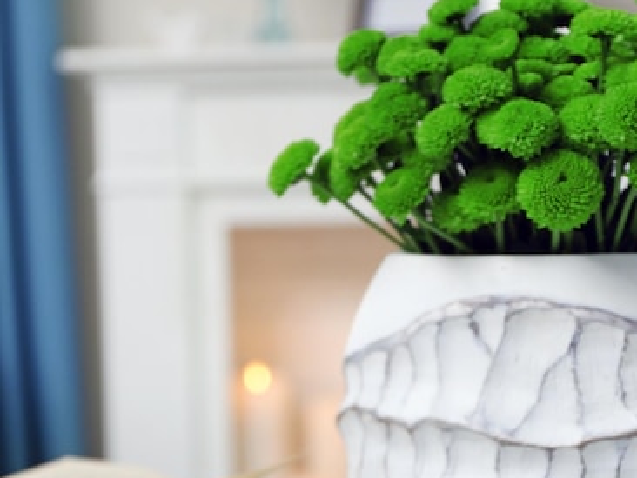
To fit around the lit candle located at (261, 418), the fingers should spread 7 centimetres.
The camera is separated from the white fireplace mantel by 279 centimetres.
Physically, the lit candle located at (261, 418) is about 15 centimetres in length.
